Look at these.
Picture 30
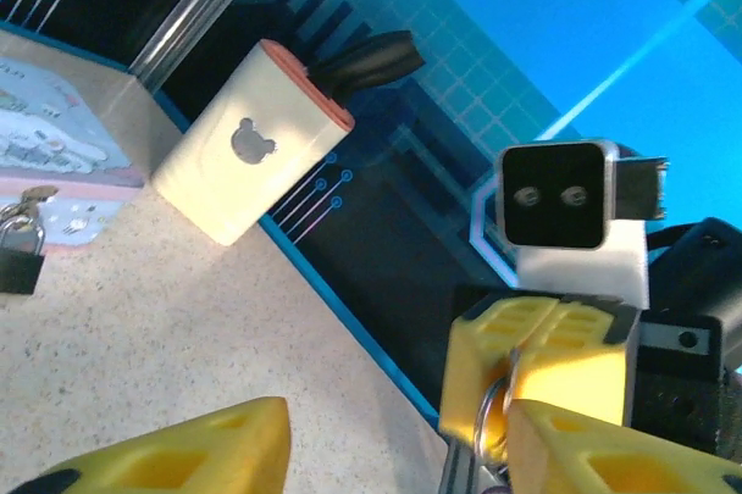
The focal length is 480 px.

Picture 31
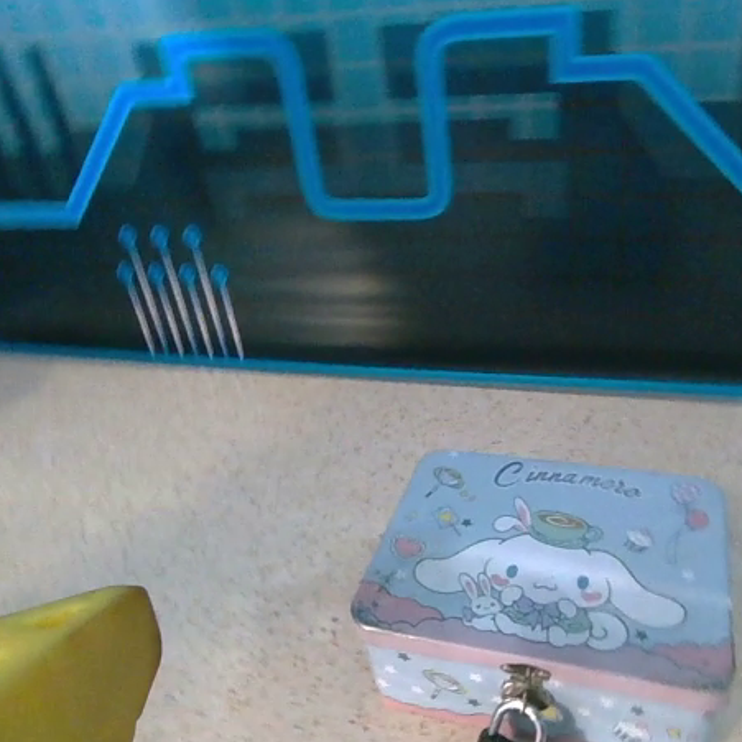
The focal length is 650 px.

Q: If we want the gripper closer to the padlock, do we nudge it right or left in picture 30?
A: left
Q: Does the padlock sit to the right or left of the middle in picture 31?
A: right
